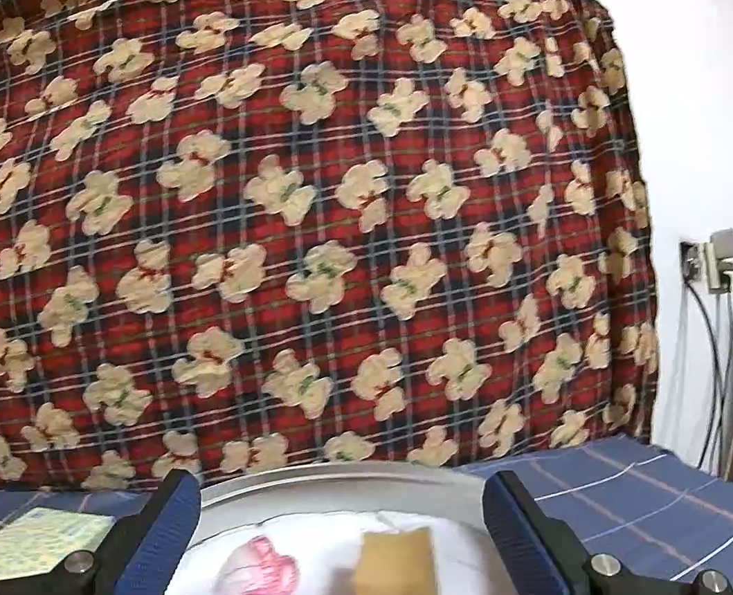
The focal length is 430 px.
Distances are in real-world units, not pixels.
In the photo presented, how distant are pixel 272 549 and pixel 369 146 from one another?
0.414 metres

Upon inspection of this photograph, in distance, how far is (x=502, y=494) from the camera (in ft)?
0.311

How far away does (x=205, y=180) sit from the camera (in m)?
0.411

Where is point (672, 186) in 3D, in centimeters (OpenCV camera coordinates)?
(54.8, -22.2, 60.4)

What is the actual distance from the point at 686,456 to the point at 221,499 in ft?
2.568

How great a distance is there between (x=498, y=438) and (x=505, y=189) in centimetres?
31.0

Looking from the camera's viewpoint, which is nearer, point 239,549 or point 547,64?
point 239,549

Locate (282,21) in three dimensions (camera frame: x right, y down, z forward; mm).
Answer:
(-98, -359, 454)

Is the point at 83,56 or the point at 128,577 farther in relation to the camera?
the point at 83,56

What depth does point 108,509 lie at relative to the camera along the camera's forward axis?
1.158 feet

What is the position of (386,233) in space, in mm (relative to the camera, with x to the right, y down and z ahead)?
(23, -72, 477)

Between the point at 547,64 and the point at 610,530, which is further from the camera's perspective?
the point at 547,64

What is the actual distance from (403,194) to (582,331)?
11.70 inches

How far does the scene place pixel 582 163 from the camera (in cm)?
54.4

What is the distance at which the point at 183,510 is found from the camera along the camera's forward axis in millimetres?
92

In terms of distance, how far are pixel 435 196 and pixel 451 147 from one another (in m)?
0.071

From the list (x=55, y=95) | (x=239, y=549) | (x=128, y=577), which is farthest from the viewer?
(x=55, y=95)

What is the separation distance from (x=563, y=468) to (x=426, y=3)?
2.051 feet

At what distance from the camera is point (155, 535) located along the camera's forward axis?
0.076 metres

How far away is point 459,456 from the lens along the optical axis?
0.488 metres

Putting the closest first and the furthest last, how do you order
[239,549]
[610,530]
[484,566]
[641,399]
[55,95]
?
1. [239,549]
2. [484,566]
3. [610,530]
4. [55,95]
5. [641,399]

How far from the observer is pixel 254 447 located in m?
0.438

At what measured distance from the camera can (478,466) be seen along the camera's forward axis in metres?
0.472
